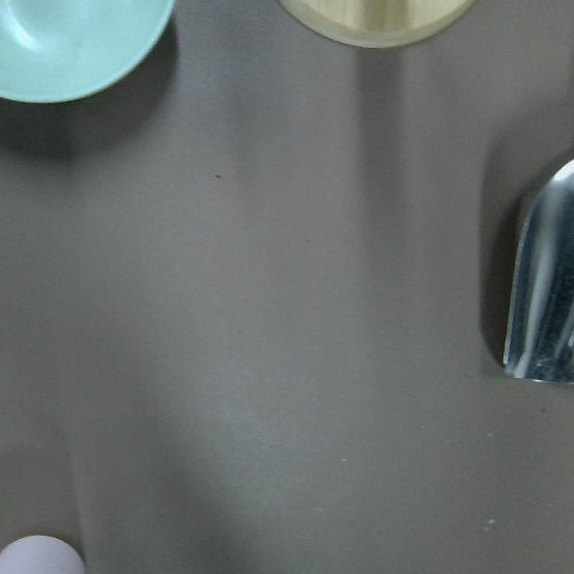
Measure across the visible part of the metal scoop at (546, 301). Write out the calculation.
Physical size ≈ 12.5 cm
Edge pixels: (546, 173), (546, 380)
Size in the image = 380 − 173 = 207 px
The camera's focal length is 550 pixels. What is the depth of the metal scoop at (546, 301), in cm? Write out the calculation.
Depth = focal length × physical size ÷ size in the image = 550 × 12.5 ÷ 207 = 33.2 cm
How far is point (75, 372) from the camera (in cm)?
33.1
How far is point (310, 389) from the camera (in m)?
0.34
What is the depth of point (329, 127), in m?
0.32
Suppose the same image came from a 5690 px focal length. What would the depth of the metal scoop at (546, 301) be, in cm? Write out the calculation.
Depth = focal length × physical size ÷ size in the image = 5690 × 12.5 ÷ 207 = 343.6 cm
